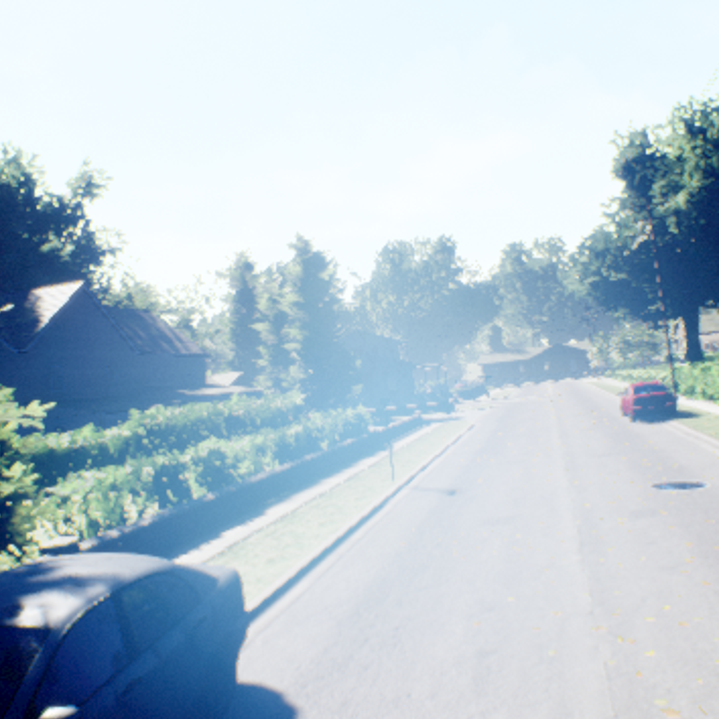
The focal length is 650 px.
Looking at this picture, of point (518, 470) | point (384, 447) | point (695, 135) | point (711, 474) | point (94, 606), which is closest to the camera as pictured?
point (94, 606)

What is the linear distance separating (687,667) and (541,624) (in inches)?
67.4

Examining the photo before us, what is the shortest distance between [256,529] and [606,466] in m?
9.60

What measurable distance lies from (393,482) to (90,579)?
44.7 ft

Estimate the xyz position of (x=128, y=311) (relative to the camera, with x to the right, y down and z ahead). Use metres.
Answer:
(-18.88, -3.95, 54.05)

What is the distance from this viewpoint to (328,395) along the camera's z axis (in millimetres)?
53261

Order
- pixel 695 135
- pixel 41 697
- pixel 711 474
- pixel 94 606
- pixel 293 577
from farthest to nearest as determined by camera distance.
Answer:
pixel 695 135 > pixel 711 474 > pixel 293 577 > pixel 94 606 > pixel 41 697

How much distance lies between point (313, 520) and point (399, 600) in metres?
5.70

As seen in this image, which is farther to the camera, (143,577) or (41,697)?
(143,577)

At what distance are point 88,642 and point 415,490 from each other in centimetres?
1320

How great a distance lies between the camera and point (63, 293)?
40668 mm

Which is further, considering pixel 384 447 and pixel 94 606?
pixel 384 447

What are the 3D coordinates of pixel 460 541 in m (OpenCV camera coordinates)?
(1.80, 3.21, 11.55)

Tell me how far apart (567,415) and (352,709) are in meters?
32.0

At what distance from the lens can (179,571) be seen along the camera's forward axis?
6.05 metres

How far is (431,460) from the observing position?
74.4ft

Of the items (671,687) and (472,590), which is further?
(472,590)

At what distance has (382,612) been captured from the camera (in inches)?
334

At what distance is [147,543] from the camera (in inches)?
495

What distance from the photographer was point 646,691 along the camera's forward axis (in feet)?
18.7

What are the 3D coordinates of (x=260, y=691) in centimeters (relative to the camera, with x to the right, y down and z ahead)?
(-97, 333, 668)

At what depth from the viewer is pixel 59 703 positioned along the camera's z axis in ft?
14.1

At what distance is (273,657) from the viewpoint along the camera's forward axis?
24.6 ft
